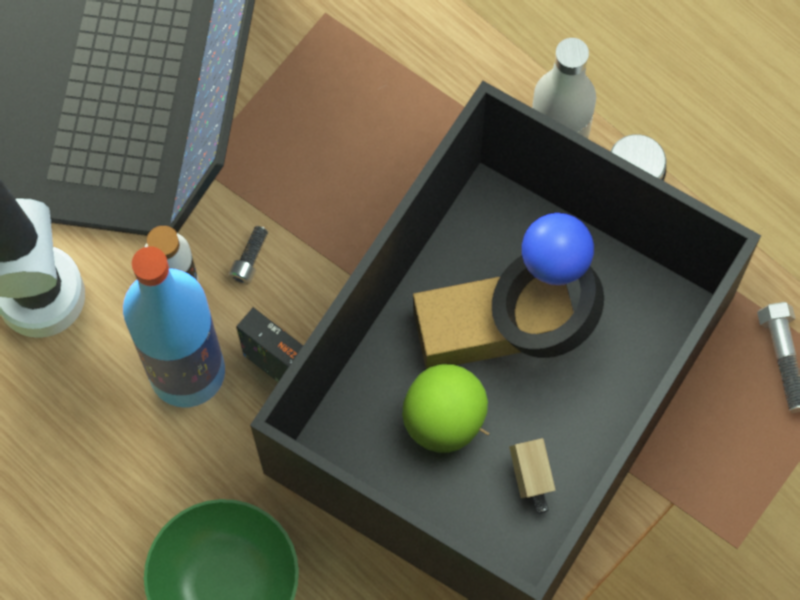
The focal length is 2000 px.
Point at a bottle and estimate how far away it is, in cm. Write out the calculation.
Position in the image: (173, 331)
Opposite edges: (133, 341), (209, 311)
Apparent size = sqrt((209 - 133)^2 + (341 - 311)^2) = 82 px
Real size: about 7.3 cm
Depth = focal length * real size / apparent size = 2000 * 7.3 / 82 = 178.0 cm
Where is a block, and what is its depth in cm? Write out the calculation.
Position in the image: (532, 468)
Opposite edges: (525, 442), (538, 493)
Apparent size = sqrt((538 - 525)^2 + (493 - 442)^2) = 53 px
Real size: about 5.0 cm
Depth = focal length * real size / apparent size = 2000 * 5.0 / 53 = 188.7 cm
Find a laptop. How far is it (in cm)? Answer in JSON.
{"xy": [118, 106], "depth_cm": 206.8}
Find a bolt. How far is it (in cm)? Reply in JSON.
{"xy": [783, 349], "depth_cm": 195.9}
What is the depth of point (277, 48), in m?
2.102
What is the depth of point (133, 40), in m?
2.092
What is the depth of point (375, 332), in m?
1.990
